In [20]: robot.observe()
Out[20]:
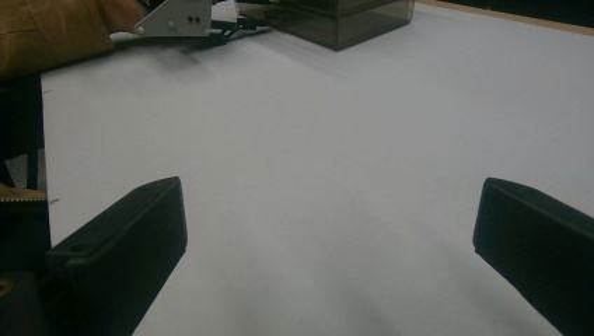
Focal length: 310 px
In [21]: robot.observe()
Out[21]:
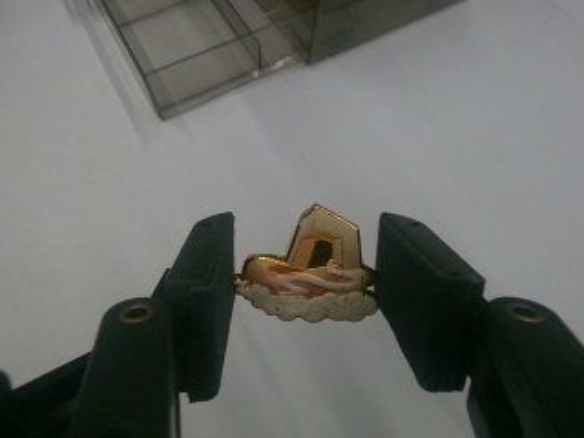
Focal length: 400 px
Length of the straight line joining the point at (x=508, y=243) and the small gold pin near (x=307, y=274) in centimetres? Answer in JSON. {"result_cm": 16.0}
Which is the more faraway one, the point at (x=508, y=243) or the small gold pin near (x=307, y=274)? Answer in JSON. {"result": "point at (x=508, y=243)"}
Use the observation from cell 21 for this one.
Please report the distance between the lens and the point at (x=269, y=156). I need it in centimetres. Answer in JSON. {"result_cm": 21.1}
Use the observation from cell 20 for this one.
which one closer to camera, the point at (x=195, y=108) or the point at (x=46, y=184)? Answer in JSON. {"result": "point at (x=46, y=184)"}
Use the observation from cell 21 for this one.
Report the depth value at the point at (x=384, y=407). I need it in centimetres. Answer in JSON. {"result_cm": 16.6}
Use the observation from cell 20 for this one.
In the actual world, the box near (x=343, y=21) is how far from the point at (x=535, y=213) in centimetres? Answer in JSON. {"result_cm": 30.4}
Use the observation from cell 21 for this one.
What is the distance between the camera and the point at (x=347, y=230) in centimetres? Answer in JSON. {"result_cm": 8.7}
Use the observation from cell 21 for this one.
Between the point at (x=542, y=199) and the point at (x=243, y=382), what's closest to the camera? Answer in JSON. {"result": "point at (x=243, y=382)"}
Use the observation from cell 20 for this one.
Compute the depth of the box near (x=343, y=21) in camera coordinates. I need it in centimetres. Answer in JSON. {"result_cm": 32.4}
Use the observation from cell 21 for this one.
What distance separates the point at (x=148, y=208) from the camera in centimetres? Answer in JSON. {"result_cm": 19.1}
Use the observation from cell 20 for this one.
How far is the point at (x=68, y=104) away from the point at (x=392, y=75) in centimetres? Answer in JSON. {"result_cm": 30.9}
